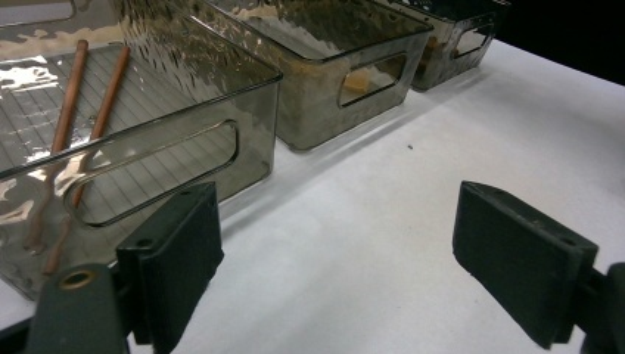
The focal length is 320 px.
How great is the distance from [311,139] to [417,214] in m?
0.10

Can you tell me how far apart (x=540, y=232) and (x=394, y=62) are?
0.831ft

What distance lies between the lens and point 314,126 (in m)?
0.24

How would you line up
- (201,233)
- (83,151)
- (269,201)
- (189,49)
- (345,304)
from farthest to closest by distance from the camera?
1. (189,49)
2. (269,201)
3. (345,304)
4. (83,151)
5. (201,233)

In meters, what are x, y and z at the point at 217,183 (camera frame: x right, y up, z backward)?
(-0.057, -0.004, -0.191)

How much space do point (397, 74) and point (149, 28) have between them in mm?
227

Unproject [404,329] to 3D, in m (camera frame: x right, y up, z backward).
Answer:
(0.047, -0.078, -0.163)

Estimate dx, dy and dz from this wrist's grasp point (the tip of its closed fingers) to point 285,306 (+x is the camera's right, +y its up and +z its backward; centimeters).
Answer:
(-2.4, -5.9, -5.1)

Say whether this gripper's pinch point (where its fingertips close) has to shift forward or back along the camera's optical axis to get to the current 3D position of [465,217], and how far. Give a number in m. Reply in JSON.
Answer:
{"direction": "back", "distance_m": 0.021}

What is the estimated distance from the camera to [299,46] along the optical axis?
0.40 metres

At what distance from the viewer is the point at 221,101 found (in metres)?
0.16

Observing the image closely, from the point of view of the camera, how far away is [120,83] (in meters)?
0.28

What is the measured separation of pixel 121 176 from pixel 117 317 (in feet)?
0.61

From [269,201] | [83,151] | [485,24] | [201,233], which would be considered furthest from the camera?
[485,24]

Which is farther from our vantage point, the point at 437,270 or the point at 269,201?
the point at 269,201

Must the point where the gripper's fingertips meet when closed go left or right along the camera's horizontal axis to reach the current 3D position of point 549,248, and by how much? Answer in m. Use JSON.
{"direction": "right", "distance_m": 0.040}

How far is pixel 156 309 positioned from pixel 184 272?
1.0 centimetres

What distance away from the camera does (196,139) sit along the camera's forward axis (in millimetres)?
243

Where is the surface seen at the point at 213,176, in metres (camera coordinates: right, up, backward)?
(-0.057, 0.001, -0.184)

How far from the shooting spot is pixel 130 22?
0.31 metres

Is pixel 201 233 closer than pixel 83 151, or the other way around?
pixel 201 233

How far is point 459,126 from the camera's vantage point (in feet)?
1.02

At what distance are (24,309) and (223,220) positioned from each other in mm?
98

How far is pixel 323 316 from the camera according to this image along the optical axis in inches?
6.41

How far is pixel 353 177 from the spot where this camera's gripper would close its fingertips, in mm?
128

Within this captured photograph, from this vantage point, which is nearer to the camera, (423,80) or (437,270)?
(437,270)

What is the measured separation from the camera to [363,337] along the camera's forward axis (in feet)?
0.52
